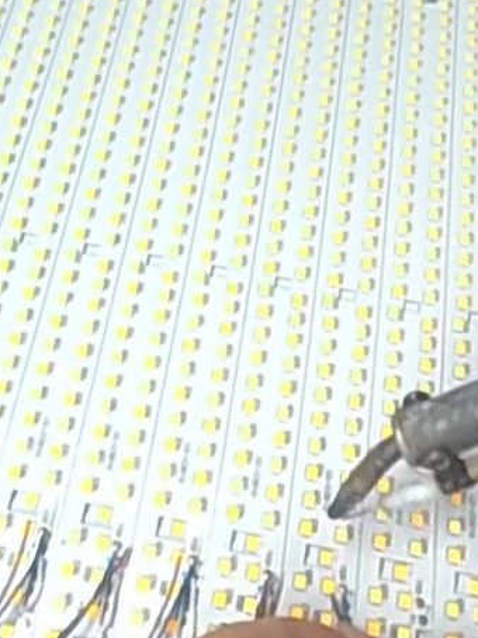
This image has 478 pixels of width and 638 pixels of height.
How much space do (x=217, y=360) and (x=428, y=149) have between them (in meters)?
0.10

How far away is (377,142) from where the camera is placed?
11.43 inches

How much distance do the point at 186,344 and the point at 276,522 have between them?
0.05 metres

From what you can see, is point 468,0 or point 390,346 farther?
point 468,0

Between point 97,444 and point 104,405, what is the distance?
1.0 cm

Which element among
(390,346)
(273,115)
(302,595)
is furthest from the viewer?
(273,115)

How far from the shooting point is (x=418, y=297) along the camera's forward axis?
270 millimetres

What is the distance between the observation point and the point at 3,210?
0.27 m

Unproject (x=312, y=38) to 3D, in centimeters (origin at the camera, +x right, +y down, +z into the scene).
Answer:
(2.4, -9.1, 30.6)

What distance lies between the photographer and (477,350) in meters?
0.27

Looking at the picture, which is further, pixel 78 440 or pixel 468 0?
pixel 468 0

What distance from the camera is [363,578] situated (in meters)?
0.24

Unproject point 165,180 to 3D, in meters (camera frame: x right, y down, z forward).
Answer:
(-0.022, -0.041, 0.278)

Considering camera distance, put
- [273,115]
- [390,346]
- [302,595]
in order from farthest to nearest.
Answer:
[273,115]
[390,346]
[302,595]

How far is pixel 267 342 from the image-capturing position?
260 millimetres

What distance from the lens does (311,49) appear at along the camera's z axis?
0.30 m

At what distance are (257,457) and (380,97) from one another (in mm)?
123

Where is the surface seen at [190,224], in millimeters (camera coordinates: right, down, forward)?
(-14, -27, 273)

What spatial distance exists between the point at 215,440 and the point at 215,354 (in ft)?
0.08

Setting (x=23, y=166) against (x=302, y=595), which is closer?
(x=302, y=595)

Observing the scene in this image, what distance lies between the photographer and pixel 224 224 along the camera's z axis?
0.27 m

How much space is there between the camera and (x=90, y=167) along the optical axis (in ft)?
0.91

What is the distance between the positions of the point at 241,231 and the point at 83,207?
4.6cm
